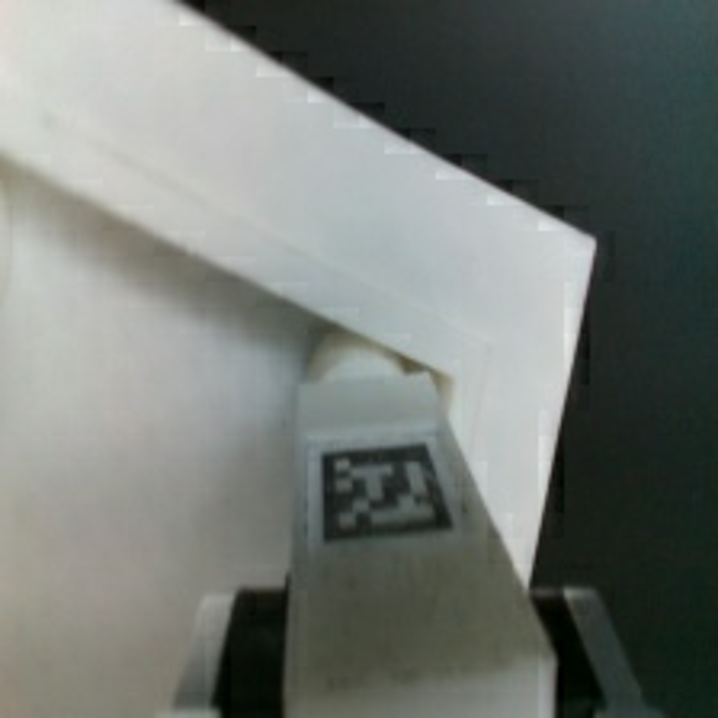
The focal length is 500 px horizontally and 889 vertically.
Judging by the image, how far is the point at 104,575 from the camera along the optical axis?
0.488 ft

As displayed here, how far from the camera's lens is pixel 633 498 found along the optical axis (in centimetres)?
15.8

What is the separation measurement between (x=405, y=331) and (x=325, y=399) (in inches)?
1.03

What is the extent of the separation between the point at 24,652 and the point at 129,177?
9.6 cm

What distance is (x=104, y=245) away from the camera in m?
0.137

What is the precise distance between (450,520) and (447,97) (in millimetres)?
86

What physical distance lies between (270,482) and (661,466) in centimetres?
12.0

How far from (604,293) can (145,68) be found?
0.415ft

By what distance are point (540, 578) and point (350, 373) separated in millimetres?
80

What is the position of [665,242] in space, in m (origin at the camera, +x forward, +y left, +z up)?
(0.148, -0.088, 0.018)

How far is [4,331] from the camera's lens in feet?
0.455

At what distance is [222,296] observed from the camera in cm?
14.0

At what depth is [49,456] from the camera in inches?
5.65

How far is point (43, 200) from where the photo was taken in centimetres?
13.5

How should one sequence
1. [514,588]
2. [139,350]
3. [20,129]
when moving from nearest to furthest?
[514,588] → [20,129] → [139,350]

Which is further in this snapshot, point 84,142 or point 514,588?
point 84,142

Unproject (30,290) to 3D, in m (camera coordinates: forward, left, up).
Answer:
(0.138, 0.090, 0.010)

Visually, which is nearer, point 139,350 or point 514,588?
point 514,588

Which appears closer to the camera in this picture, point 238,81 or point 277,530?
point 238,81

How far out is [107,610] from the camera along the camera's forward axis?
0.150 metres

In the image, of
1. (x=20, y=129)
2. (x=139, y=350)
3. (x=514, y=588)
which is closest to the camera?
(x=514, y=588)

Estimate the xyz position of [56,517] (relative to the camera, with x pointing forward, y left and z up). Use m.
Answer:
(0.146, 0.088, -0.027)

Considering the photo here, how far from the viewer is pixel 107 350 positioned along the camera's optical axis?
14.1cm
